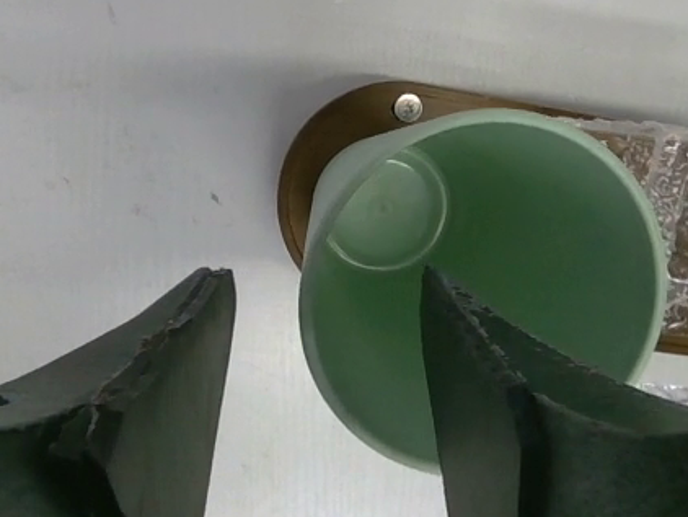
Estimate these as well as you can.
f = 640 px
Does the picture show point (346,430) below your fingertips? Yes
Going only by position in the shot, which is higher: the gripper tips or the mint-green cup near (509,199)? The mint-green cup near (509,199)
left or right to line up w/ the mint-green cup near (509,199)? Right
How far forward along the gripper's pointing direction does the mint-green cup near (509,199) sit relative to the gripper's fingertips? ~0.053 meters
